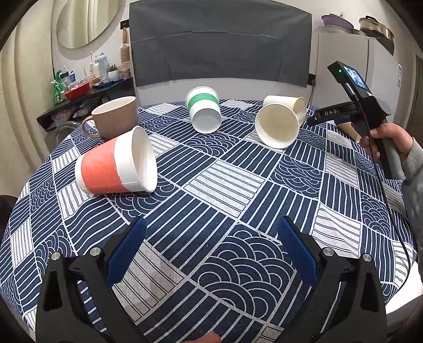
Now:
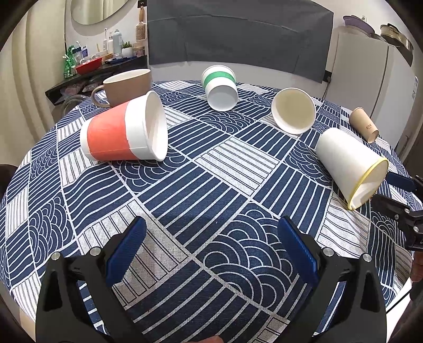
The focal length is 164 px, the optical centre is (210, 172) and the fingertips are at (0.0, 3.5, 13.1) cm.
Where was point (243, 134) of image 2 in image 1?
[228, 155]
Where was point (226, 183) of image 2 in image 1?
[214, 207]
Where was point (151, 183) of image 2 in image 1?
[145, 213]
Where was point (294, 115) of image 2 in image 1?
[277, 129]
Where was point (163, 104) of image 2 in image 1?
[151, 131]
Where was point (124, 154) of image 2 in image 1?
[117, 188]
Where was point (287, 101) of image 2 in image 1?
[269, 116]
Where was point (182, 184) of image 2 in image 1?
[173, 212]
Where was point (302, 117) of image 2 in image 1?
[285, 130]
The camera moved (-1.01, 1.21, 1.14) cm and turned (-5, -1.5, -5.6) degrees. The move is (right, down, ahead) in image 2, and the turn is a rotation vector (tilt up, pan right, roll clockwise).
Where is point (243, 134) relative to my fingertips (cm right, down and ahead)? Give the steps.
Same point in image 1: (228, 155)
Lens distortion: small
Without the rotation = (228, 155) rotated by (5, 1.5, 5.6) degrees = (235, 142)
Disparity in x = 235 − 243 = -8 px, too small to triangulate
Depth by eye ≈ 22.5 cm
Right of the camera ≈ 4.6 cm
Down from the camera ≈ -5.4 cm
Offset = (right, down, depth) − fingertips = (4.6, -5.4, 22.5) − (0.0, 3.5, 13.1) = (4.6, -8.9, 9.4) cm
Would closing now pinch that exact spot? no
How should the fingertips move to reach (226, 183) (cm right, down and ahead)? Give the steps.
Same point in image 1: (214, 207)
Lens distortion: too large to triangulate
Depth by eye ≈ 15.9 cm
Right of the camera = (x − centre x) × depth / focal length = (226 − 210) × 15.9 / 164 = 1.6 cm
Down from the camera = (y − centre y) × depth / focal length = (183 − 172) × 15.9 / 164 = 1.1 cm
Offset = (right, down, depth) − fingertips = (1.6, 1.1, 15.9) − (0.0, 3.5, 13.1) = (1.6, -2.4, 2.8) cm
Would closing now pinch that exact spot? no
